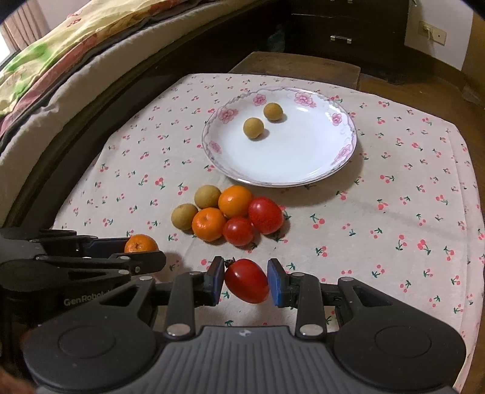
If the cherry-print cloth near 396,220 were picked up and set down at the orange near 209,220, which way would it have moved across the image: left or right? left
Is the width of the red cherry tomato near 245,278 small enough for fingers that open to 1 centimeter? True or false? false
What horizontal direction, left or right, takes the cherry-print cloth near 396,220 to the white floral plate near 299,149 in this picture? left
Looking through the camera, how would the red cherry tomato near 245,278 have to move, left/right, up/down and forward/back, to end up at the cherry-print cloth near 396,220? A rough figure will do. right by 17 centimeters, up by 3 centimeters, forward by 7 centimeters
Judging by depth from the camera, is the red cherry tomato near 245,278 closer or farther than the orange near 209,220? closer
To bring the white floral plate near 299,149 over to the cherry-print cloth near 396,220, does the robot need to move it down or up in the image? down
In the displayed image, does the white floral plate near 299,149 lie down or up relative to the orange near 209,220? up
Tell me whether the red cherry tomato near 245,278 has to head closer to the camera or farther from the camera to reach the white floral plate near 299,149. farther
